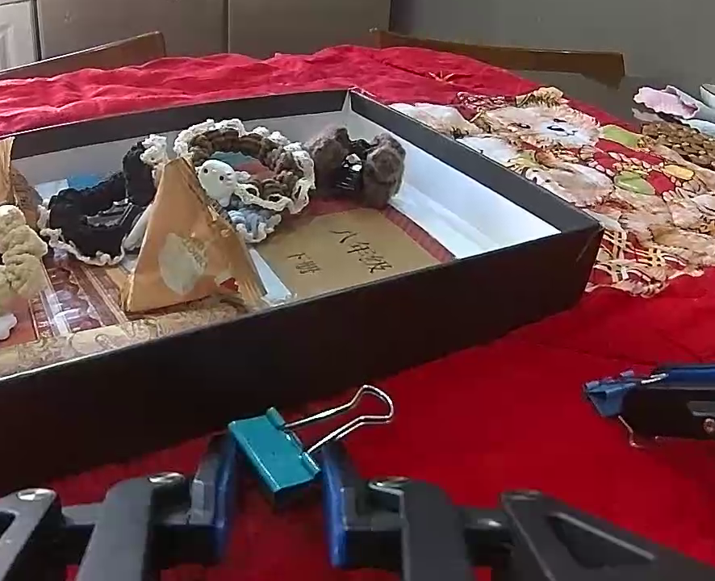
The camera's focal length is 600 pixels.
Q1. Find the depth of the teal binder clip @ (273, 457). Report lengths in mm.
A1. Approximately 157 millimeters

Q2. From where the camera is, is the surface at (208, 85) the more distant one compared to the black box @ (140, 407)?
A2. Yes

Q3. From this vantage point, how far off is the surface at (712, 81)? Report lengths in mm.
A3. Approximately 866 millimeters

